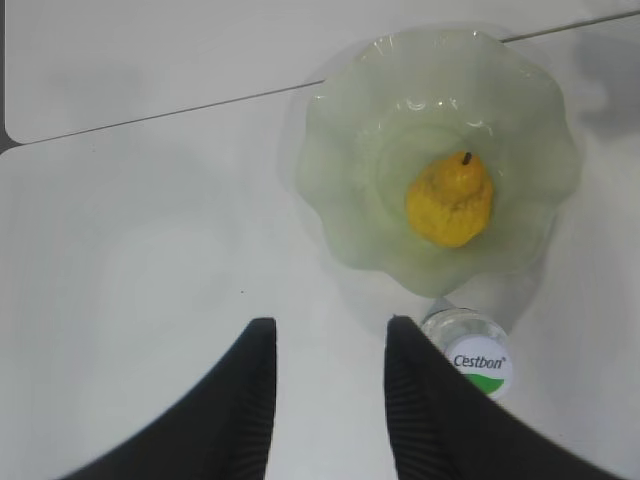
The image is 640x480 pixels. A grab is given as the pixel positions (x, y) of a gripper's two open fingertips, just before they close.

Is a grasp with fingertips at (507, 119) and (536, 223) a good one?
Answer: No

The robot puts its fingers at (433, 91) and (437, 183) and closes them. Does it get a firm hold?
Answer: No

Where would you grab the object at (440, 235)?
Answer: [[456, 131], [481, 234]]

